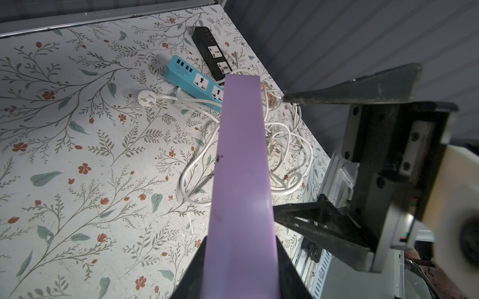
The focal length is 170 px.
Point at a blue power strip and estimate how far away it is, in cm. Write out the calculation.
Pixel: (182, 74)
Opposite edges: (188, 93), (201, 73)
Apparent size = √((201 - 188)² + (93 - 73)²) = 24 px
Actual size ≈ 5.8 cm
Depth = focal length · actual size / apparent size = 170 · 5.8 / 24 = 41.1 cm
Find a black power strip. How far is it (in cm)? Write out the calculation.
Pixel: (207, 45)
Opposite edges: (202, 56), (219, 47)
Apparent size = √((219 - 202)² + (56 - 47)²) = 19 px
Actual size ≈ 5.5 cm
Depth = focal length · actual size / apparent size = 170 · 5.5 / 19 = 49.2 cm
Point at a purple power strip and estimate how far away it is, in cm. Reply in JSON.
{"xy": [240, 270], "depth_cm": 6.6}
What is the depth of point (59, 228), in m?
0.247
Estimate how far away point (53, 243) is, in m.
0.239
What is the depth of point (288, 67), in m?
0.629
